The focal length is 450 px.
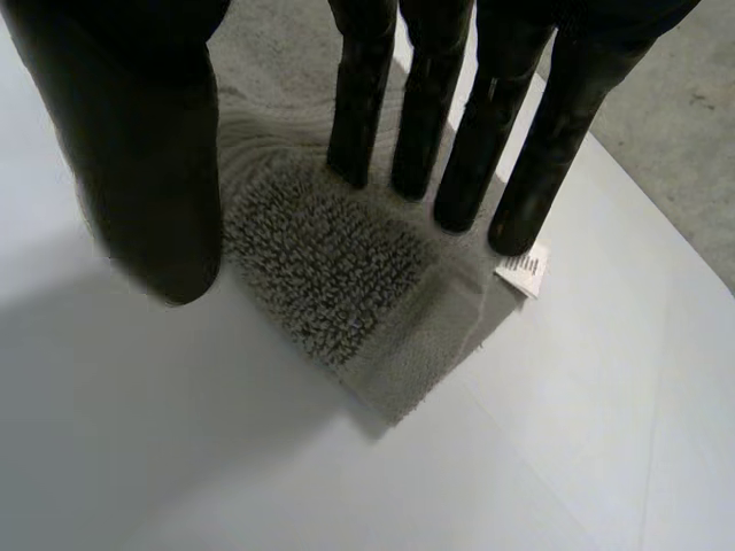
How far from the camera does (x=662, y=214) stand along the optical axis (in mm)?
586

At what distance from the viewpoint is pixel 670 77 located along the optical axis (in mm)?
539

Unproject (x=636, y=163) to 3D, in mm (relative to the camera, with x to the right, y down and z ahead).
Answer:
(359, -142, 590)

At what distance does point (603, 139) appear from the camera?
601mm

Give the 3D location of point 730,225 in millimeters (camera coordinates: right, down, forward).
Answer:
(457, -58, 557)

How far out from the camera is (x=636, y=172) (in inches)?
23.38

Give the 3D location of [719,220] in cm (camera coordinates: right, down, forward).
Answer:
(44.7, -6.4, 56.2)

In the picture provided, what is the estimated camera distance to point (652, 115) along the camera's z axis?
56.1 cm

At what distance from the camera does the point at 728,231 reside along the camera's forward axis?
1.840 ft

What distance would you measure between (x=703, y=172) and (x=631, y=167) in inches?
3.12

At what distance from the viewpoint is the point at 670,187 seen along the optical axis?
1.897ft

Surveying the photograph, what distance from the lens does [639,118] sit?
571 mm

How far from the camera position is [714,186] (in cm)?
55.2
